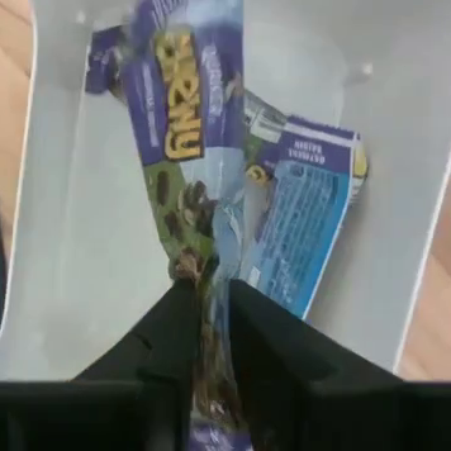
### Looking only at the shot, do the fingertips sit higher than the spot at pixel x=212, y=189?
no

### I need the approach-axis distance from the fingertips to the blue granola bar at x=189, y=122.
0.5 inches

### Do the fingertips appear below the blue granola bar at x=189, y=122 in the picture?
yes

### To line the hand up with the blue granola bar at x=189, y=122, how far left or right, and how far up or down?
left 0.2 inches, up 1.7 inches

